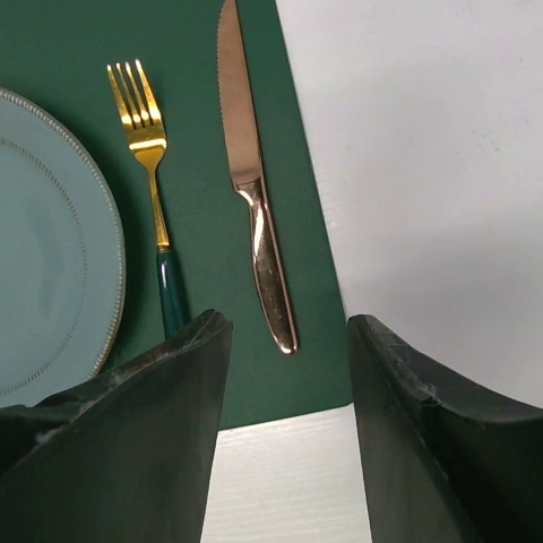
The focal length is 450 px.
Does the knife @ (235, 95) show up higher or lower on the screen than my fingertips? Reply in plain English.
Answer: The knife @ (235, 95) is higher in the picture.
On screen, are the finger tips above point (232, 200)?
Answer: No.
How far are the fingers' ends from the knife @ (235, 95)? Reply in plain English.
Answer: The distance from the fingertips to the knife is 16.9 centimetres.
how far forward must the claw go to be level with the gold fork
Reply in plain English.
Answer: In the pointing direction, the distance still to close between the jaws and the gold fork is 15.6 centimetres.
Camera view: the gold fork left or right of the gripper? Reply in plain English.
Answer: To bring the tool in line with the gold fork, nudge it left.
